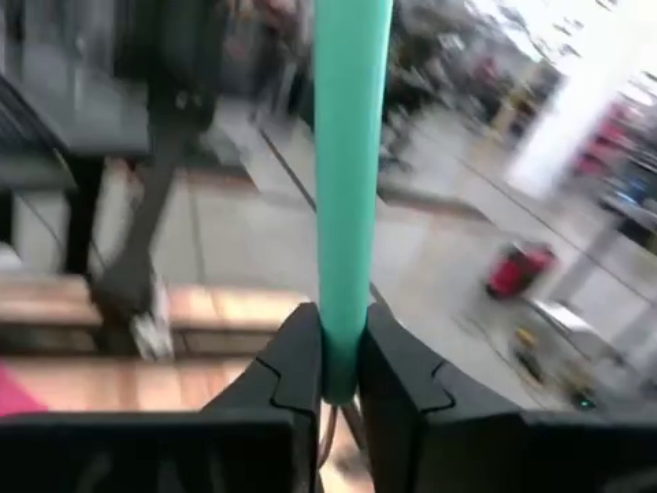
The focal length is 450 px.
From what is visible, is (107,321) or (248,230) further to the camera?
(248,230)

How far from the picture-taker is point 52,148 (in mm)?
885

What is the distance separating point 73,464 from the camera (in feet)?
0.109

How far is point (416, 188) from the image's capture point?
466.6cm

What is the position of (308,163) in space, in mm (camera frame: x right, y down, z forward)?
(-192, -767, 4125)

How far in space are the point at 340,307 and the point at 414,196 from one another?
4443 mm

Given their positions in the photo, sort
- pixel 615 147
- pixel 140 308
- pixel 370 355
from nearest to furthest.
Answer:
1. pixel 370 355
2. pixel 140 308
3. pixel 615 147

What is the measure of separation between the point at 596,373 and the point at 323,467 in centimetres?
277.9

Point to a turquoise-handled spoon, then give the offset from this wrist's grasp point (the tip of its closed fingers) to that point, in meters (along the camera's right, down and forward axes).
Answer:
(351,163), offset (0.001, -0.032, -0.037)

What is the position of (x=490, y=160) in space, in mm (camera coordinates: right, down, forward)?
(1930, -1025, 5471)

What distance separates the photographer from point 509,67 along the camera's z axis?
512.6 cm

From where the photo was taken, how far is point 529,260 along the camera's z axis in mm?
3196

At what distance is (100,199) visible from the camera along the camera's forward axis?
0.952m

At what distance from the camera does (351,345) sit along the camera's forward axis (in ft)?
0.304

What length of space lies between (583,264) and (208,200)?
258.1 cm

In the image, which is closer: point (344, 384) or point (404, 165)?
point (344, 384)

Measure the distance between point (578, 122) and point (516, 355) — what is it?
3110mm

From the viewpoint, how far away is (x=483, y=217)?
473.2 centimetres
